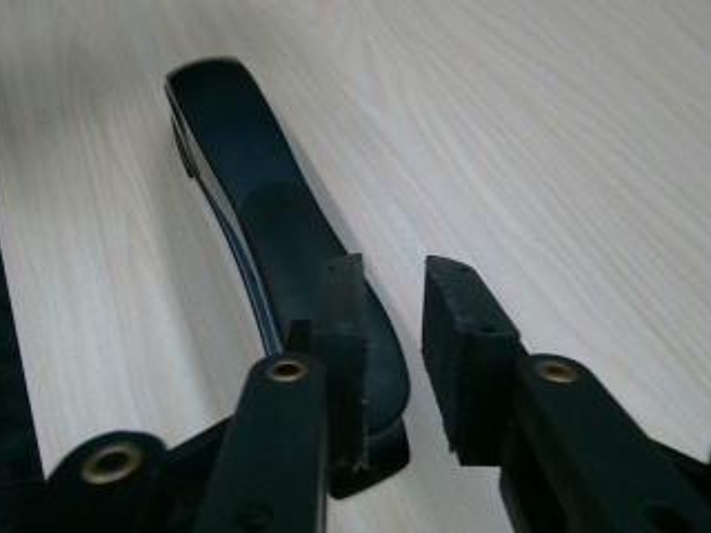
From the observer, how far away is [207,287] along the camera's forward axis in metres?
0.254

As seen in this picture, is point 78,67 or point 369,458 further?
point 78,67

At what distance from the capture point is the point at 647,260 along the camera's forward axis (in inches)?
10.65

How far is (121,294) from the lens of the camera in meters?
0.250

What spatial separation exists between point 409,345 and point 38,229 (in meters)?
0.214

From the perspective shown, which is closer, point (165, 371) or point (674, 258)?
point (165, 371)

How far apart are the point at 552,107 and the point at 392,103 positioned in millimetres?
107

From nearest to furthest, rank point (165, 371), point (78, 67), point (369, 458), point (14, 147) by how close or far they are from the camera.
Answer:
point (369, 458) < point (165, 371) < point (14, 147) < point (78, 67)

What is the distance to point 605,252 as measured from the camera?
27.2 centimetres

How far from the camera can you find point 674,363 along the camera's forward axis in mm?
243

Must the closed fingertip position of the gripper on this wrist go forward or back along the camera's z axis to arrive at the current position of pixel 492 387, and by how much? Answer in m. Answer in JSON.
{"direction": "back", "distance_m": 0.035}

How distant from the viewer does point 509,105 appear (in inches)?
12.67

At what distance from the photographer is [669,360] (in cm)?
24.4

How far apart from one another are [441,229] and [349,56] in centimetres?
15.1

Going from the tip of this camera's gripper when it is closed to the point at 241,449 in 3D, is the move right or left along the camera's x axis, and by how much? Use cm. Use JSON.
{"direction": "left", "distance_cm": 2.1}

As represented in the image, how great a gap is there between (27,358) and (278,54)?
9.61 inches

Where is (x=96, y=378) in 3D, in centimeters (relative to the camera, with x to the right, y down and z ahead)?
(-12.4, 5.4, 23.0)

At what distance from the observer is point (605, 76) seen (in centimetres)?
33.7

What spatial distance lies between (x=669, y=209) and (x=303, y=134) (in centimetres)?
22.6

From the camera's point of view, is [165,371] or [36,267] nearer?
[165,371]

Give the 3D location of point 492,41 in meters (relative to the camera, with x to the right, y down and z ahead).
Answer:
(0.099, -0.164, 0.351)

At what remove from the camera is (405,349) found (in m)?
0.242

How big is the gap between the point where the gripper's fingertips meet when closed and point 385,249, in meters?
0.156

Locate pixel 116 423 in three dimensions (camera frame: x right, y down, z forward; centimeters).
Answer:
(-11.0, 7.2, 22.1)

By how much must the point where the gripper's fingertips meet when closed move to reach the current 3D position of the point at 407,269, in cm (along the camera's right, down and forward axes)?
(2.0, -0.5, 15.0)

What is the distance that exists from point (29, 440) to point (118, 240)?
0.350 ft

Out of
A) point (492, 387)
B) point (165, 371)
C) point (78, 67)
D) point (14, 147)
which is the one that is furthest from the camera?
point (78, 67)
